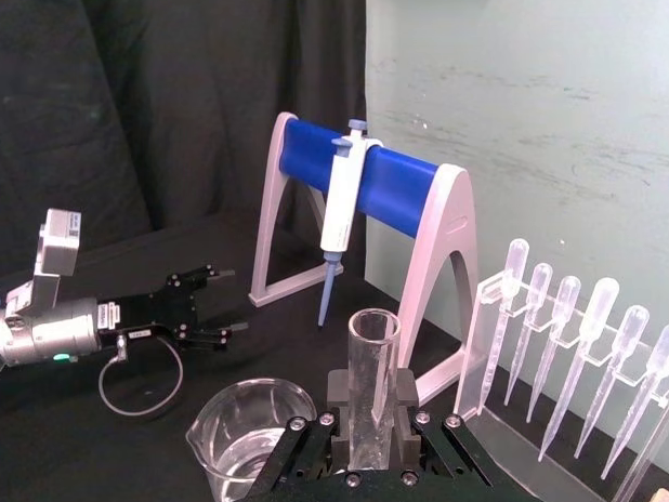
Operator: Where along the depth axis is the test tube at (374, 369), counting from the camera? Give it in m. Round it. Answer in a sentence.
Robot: Relative to the camera, the test tube at (374, 369) sits at a depth of 0.14 m.
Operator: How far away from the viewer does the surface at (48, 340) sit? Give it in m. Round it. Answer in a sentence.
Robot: The distance from the camera to the surface at (48, 340) is 0.41 m.
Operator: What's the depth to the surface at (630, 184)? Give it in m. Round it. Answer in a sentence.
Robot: The surface at (630, 184) sits 0.61 m from the camera.
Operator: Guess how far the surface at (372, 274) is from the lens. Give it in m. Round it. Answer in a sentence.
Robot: The image puts the surface at (372, 274) at a depth of 1.19 m.
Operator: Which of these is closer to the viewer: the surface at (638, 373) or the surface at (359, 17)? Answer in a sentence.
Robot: Measured from the camera, the closer of the surface at (638, 373) and the surface at (359, 17) is the surface at (638, 373).
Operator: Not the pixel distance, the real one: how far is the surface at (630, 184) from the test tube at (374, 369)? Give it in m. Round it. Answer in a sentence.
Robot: Measured in 3D, the distance from the surface at (630, 184) to the test tube at (374, 369) is 0.65 m.
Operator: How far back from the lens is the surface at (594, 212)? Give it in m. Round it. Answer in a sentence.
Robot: The depth of the surface at (594, 212) is 0.66 m.
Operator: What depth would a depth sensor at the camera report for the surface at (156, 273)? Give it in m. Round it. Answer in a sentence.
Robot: Along the camera's viewing axis, the surface at (156, 273) is 0.74 m out.
